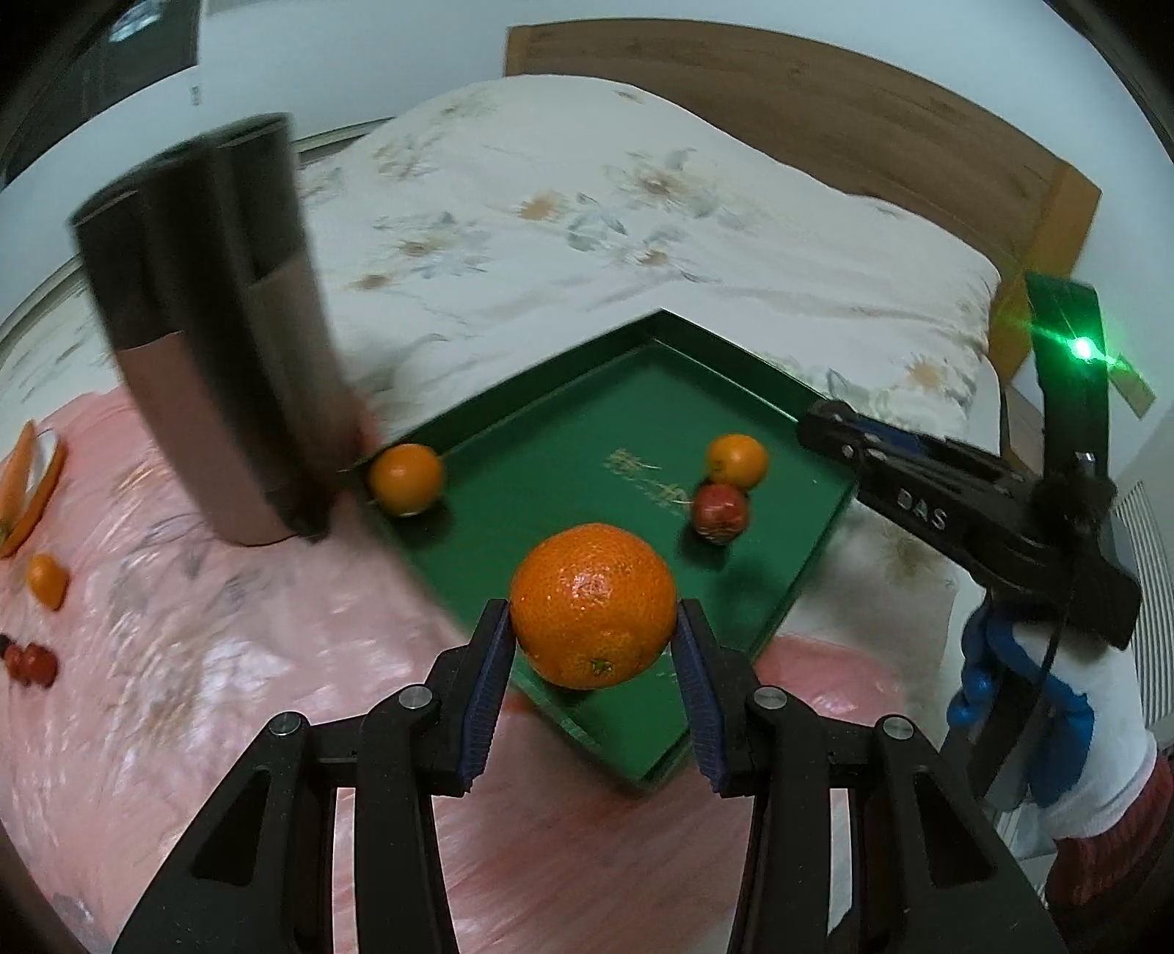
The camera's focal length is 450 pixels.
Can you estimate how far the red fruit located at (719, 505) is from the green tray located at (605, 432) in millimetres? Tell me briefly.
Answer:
Around 103 millimeters, point to point.
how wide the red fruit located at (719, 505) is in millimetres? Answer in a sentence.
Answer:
My estimate is 31 millimeters.
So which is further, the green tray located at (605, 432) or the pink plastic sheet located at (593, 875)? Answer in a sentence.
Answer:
The green tray is more distant.
